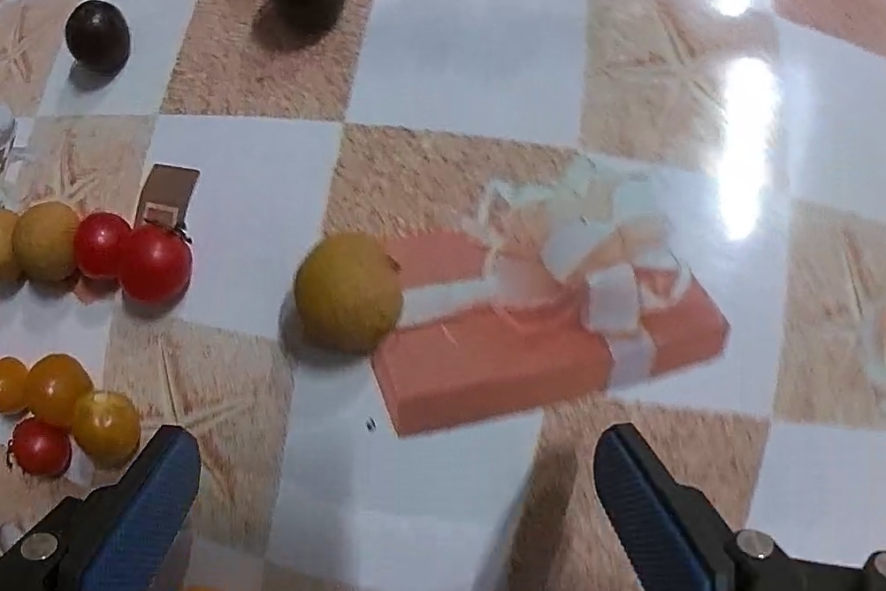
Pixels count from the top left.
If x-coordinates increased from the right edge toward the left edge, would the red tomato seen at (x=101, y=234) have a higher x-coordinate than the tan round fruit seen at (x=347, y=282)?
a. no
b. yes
b
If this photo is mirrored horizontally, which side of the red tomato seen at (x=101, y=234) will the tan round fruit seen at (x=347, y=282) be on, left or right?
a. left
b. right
a
